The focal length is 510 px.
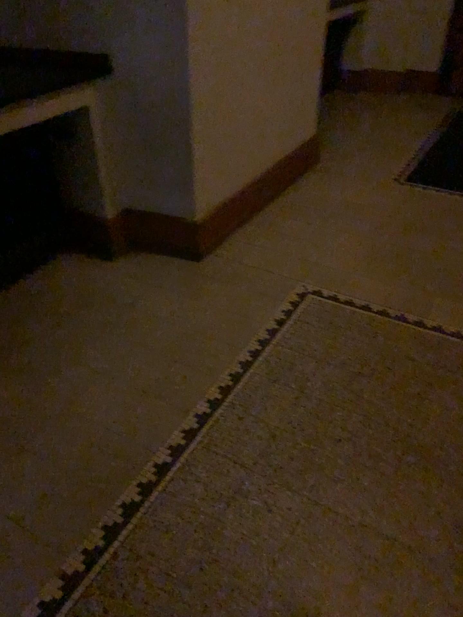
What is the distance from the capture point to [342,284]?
8.26ft

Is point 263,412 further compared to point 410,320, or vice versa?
point 410,320

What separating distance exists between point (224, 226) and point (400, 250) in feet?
3.20

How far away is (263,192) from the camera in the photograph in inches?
126

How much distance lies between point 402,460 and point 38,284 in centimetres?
182

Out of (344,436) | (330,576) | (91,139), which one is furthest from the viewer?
(91,139)

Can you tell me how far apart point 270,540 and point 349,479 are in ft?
1.09

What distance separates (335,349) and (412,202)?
5.29 feet

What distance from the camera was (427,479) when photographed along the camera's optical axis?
1620 mm

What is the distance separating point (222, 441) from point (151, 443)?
24 centimetres

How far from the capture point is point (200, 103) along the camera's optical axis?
2.36 m

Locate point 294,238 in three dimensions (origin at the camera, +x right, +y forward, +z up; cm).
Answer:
(36, 290, 36)

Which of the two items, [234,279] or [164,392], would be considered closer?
[164,392]

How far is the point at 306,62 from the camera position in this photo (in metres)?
3.30

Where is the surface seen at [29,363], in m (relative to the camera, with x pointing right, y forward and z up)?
(-0.81, 2.04, -0.25)

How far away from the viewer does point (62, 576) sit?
1354 millimetres

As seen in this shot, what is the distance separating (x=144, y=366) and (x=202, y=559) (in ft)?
2.68

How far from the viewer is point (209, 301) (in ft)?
7.87

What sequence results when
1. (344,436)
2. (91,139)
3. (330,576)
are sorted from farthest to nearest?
(91,139), (344,436), (330,576)

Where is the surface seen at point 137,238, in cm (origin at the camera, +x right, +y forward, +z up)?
(-50, 275, 34)

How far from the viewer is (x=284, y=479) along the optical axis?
5.30 feet

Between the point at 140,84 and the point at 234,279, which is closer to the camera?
the point at 140,84

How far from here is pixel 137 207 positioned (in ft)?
8.81
